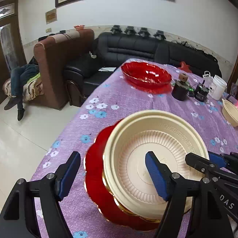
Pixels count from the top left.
What's the depth of the red gold-trimmed plate at x=95, y=182 in this frame?
[A] 3.7 centimeters
[B] 7.1 centimeters
[C] 13.6 centimeters
C
Which one is closer up, the black sofa at x=159, y=49 or the large red bowl at x=146, y=75?
[A] the black sofa
[B] the large red bowl
B
Point x=172, y=67 and the table at x=128, y=102: which of them is farther from the lens?
[A] the table at x=128, y=102
[B] point x=172, y=67
B
Guess how far the dark jar at x=180, y=87 is from the lens.
[A] 33.7 centimeters
[B] 18.0 centimeters
[C] 5.2 centimeters
[D] 9.7 centimeters
A
How far away does point x=57, y=79 sit from the point where this was shot?
[A] 109.5 centimeters
[B] 55.7 centimeters
A
